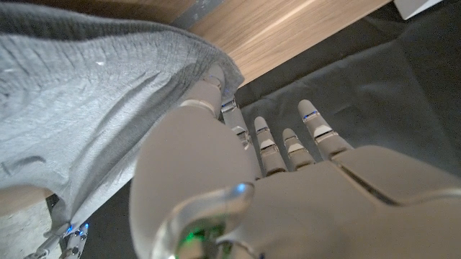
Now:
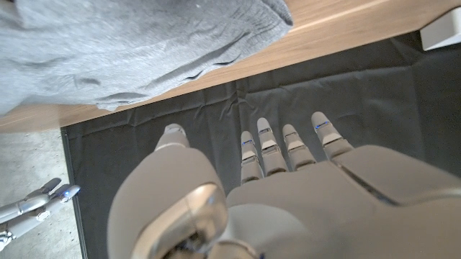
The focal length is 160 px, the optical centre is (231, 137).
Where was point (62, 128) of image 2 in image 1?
[47, 198]
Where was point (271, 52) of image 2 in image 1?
[243, 66]
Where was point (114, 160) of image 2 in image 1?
[106, 220]
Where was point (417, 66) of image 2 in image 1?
[403, 38]
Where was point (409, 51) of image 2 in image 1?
[388, 25]
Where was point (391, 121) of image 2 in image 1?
[393, 103]
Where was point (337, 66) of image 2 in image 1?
[316, 60]
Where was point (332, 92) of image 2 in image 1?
[319, 89]
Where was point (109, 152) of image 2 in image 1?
[100, 212]
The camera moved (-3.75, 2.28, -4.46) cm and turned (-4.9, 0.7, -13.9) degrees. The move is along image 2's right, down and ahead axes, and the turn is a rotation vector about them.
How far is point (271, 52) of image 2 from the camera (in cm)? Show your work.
In image 1: (243, 66)
Lens distortion: small, but non-square pixels can throw off triangulation
Depth by eye ≈ 37.1 cm
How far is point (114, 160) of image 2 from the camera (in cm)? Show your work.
In image 1: (106, 220)
Lens distortion: small, but non-square pixels can throw off triangulation
Depth by eye ≈ 58.8 cm
